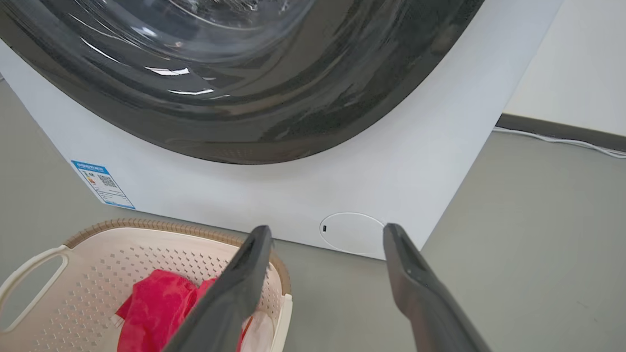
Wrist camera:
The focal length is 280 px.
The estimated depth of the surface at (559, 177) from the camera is 78.7 centimetres.
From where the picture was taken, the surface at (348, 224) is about 46.2 centimetres away.
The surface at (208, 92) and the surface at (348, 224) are 28.4 centimetres apart.
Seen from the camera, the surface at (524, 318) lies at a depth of 45.9 centimetres.
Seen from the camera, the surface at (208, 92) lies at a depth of 32.5 centimetres.
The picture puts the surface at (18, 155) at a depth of 70.0 centimetres.
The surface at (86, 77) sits 33.5 centimetres from the camera.
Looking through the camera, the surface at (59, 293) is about 33.0 centimetres away.
